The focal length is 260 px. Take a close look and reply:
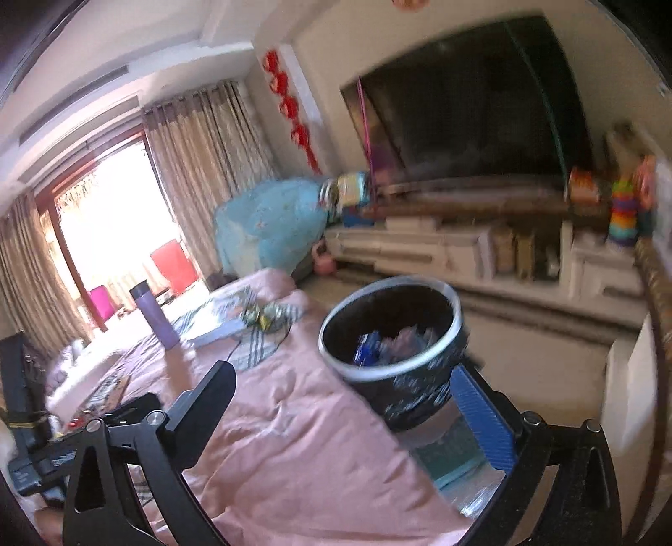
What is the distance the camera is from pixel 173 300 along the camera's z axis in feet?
10.452

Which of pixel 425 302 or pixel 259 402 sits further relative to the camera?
pixel 425 302

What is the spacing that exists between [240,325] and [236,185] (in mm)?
2292

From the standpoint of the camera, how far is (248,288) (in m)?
0.666

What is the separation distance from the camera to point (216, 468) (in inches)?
9.15

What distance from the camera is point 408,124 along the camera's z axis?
1.084 m

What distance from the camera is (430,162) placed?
1137 millimetres

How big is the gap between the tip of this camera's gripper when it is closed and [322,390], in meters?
0.195

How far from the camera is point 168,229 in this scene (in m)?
2.923

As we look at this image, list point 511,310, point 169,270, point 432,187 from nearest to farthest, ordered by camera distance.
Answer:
point 511,310
point 432,187
point 169,270

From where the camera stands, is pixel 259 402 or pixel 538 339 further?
pixel 538 339

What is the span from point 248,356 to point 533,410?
2.500 ft

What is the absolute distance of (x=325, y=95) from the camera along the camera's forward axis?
1491mm

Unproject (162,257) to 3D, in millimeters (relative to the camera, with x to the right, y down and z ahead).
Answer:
(-2531, -450, 3032)

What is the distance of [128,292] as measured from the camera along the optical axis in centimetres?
283.7

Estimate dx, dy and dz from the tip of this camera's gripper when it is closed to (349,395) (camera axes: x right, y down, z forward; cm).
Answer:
(0.8, 8.5, 15.0)

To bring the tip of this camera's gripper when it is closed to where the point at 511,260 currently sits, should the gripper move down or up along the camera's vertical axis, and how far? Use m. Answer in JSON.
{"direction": "up", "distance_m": 0.157}

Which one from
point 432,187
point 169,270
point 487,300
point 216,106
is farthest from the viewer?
point 169,270

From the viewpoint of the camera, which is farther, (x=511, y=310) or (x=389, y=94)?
(x=389, y=94)

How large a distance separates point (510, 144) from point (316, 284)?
1.494 metres

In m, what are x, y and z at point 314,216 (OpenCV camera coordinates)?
(-0.190, -0.516, 1.800)

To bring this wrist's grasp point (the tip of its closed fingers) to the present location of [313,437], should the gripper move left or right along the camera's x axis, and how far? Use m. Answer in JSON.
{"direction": "left", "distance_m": 0.032}

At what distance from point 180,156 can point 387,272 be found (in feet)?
7.239

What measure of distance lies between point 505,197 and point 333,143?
1350mm

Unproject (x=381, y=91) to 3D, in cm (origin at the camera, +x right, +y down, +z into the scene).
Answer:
(20.5, -102.4, 105.0)

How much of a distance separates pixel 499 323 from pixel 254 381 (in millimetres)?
931

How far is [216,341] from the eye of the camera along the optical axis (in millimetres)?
528
